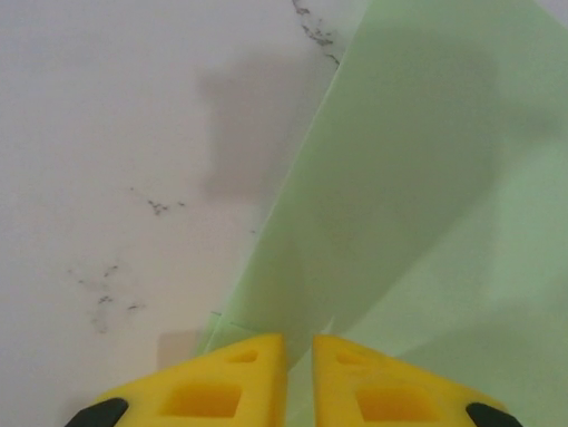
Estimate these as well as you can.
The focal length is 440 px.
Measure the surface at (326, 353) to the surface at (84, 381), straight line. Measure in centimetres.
about 4.5 cm
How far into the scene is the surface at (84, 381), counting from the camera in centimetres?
about 7.9 cm
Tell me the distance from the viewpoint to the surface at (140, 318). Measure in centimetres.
about 8.2 cm
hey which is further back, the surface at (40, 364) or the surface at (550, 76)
the surface at (550, 76)
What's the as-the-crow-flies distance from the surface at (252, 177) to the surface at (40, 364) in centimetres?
about 5.1 cm
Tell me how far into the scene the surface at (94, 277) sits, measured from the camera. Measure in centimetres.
about 7.9 cm
